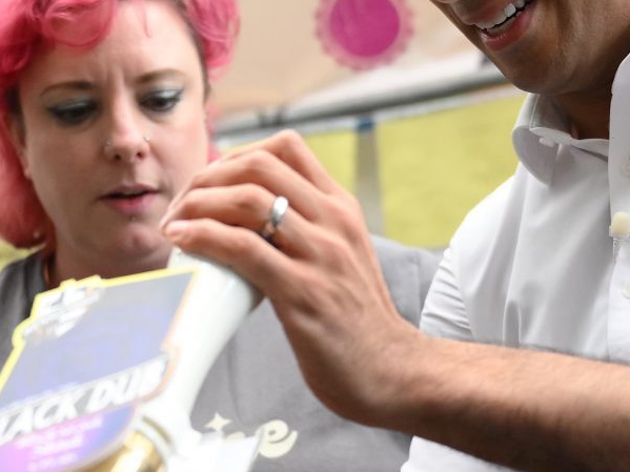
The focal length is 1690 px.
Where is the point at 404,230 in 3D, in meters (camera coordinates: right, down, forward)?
(0.10, -0.01, 1.94)

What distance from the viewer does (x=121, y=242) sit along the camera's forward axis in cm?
158

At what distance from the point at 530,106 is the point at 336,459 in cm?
35

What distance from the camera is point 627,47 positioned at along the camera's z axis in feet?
3.96

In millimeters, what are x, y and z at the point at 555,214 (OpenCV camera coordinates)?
(175, -15, 1242)

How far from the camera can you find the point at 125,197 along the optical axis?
1567mm

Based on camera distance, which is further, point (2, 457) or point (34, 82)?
point (34, 82)

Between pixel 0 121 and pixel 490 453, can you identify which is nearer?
pixel 490 453

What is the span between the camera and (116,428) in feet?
2.20

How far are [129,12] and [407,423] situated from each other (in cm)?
85

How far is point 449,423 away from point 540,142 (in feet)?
1.58

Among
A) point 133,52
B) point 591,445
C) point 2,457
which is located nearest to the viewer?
point 2,457

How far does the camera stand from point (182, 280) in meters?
0.76

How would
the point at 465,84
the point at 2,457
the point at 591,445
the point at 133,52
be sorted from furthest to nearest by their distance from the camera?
the point at 465,84, the point at 133,52, the point at 591,445, the point at 2,457

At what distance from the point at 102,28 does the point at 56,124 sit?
103mm

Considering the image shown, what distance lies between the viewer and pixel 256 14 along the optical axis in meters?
2.05

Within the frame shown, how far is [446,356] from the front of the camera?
2.78 ft

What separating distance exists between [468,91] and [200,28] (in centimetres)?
37

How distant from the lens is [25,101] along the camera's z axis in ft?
5.37

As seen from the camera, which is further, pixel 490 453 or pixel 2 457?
pixel 490 453

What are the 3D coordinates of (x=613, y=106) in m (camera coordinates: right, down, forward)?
(0.21, -0.09, 1.18)

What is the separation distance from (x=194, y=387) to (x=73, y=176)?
2.91 ft

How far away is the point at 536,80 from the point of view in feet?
3.91
